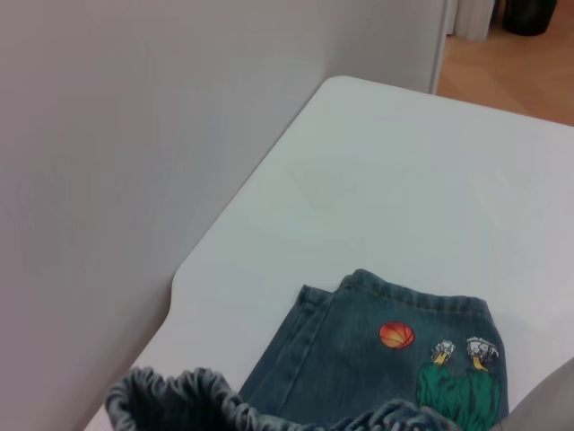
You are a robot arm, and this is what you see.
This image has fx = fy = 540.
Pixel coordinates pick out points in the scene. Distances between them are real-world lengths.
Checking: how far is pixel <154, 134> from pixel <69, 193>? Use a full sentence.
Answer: distance from pixel <154, 134> to pixel <69, 193> is roughly 9.2 centimeters
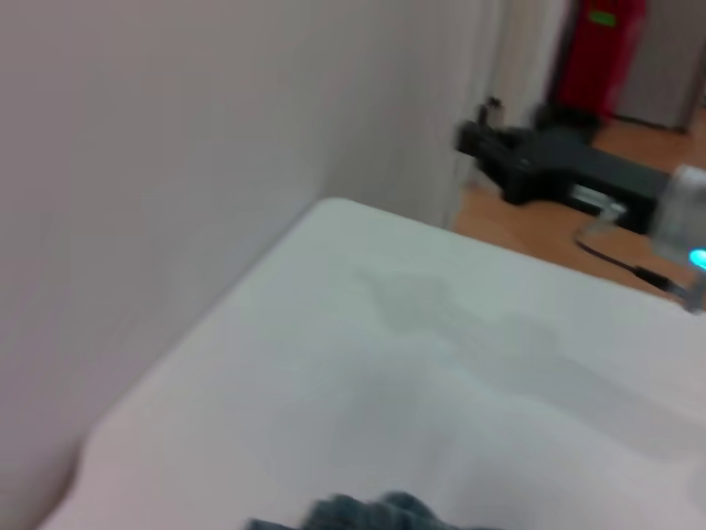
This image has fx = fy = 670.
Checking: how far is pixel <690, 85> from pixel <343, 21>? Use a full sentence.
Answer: distance from pixel <690, 85> to pixel <343, 21> is roughly 236.1 centimeters
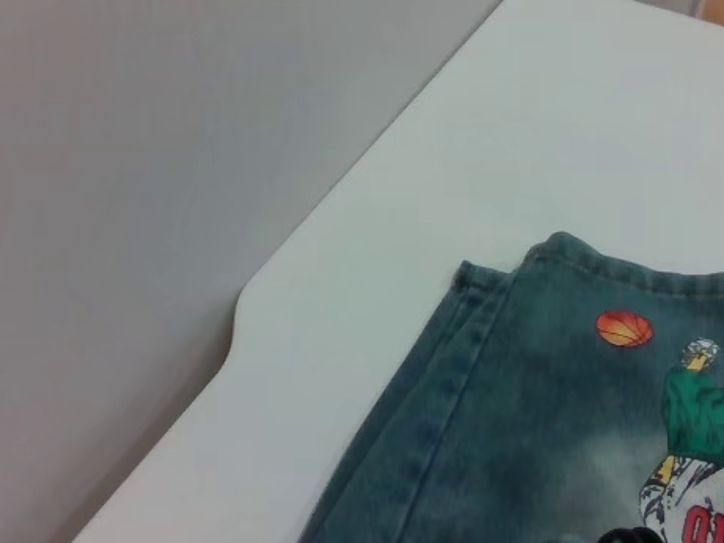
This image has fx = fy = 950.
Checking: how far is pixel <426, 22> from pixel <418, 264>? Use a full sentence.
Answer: distance from pixel <426, 22> to pixel <418, 264> is roughly 17.1 centimeters
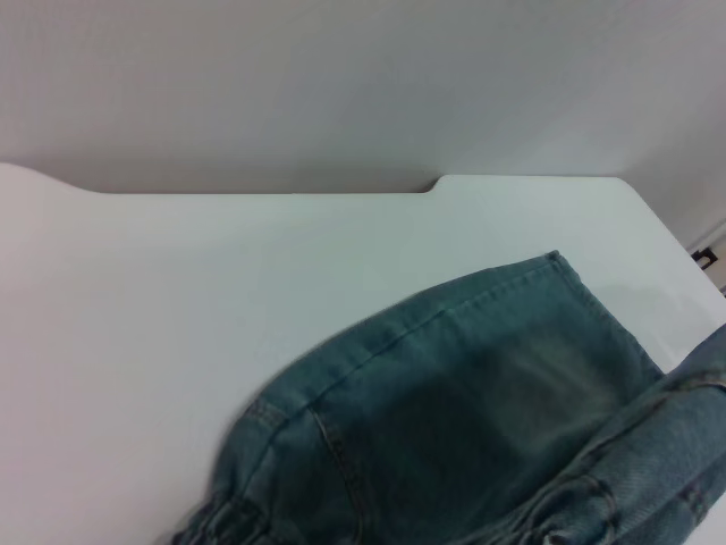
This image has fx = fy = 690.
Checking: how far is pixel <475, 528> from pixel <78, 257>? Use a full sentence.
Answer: distance from pixel <475, 528> to pixel <78, 257> is roughly 26.9 centimeters
